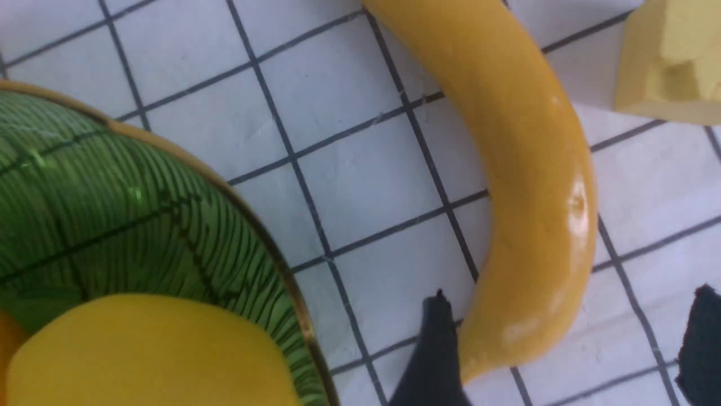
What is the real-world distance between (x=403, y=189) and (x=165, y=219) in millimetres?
95

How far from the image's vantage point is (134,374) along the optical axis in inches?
5.72

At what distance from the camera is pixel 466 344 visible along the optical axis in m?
0.17

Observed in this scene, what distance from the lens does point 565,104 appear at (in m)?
0.16

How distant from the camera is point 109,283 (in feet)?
0.69

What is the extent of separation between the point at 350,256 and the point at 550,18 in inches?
4.65

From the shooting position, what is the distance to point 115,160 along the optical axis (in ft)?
0.63

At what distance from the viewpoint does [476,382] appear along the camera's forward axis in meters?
0.19

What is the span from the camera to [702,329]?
10.0 cm

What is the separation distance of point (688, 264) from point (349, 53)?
0.487ft

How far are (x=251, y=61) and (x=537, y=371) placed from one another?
0.16 m

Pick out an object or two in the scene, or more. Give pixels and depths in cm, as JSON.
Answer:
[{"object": "banana", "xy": [524, 168], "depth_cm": 15.8}]

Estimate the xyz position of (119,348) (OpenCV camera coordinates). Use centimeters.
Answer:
(-7.3, 3.9, 14.9)

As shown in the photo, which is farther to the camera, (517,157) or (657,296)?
(657,296)

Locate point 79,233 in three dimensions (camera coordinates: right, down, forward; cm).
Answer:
(-11.9, 0.9, 21.0)

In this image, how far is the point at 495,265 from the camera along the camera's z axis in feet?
0.55

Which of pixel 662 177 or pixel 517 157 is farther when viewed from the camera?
pixel 662 177

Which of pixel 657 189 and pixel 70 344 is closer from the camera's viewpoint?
pixel 70 344
